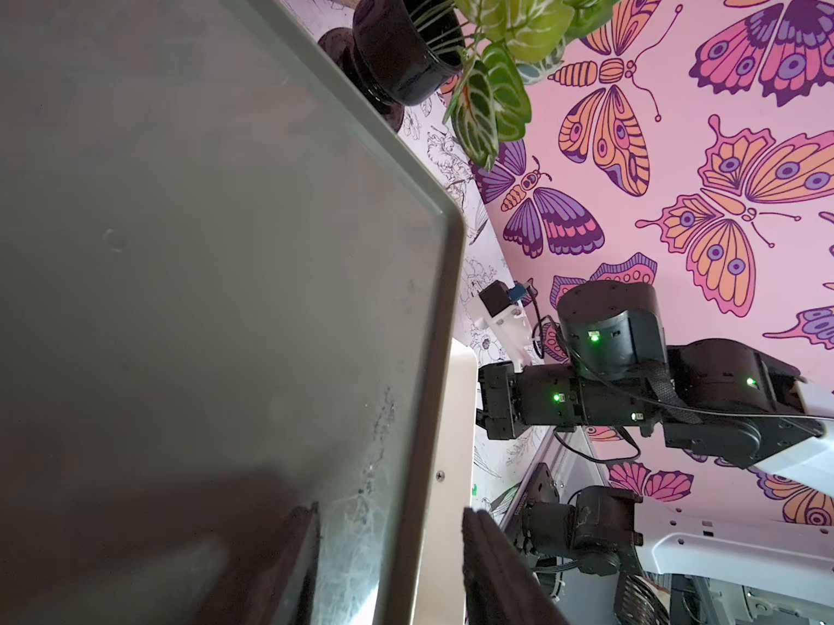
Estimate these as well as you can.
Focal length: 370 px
I'd like to know the vertical offset, gripper frame, from my fingers' line to the black plant pot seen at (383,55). (Unit: mm) Count down as positive. Answer: -134
How much further along its pointing direction must the tool tip go to reach the level of the black plant pot? (Unit: mm) Answer: 298
